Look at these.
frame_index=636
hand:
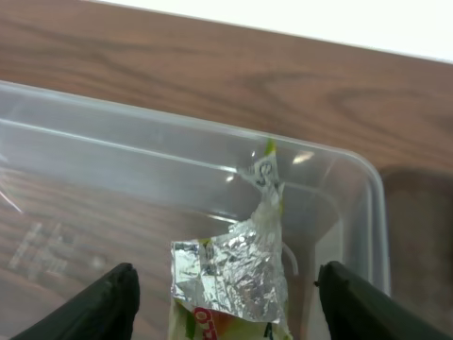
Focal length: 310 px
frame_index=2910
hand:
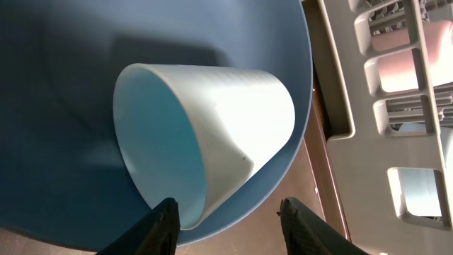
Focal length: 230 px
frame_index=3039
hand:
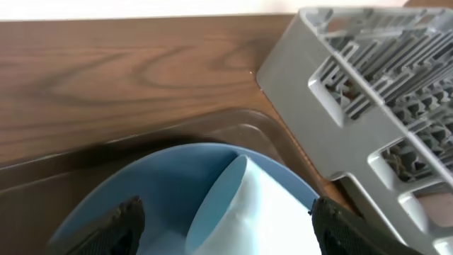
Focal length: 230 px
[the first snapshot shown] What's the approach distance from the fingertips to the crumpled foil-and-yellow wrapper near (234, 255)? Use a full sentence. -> The along-axis distance from the fingertips to the crumpled foil-and-yellow wrapper near (234, 255) works out to 4.4 cm.
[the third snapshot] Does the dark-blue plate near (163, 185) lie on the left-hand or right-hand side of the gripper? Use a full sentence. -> To bring the tool in line with the dark-blue plate near (163, 185), nudge it left.
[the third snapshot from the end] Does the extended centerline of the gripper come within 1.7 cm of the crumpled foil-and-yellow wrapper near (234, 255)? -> no
